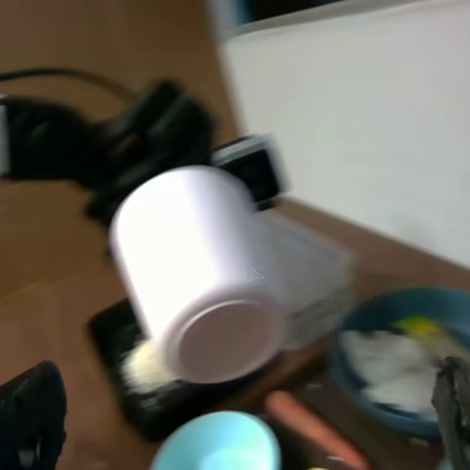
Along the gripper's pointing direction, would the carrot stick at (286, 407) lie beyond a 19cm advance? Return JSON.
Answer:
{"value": true}
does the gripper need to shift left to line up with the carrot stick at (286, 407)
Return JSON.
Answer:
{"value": false}
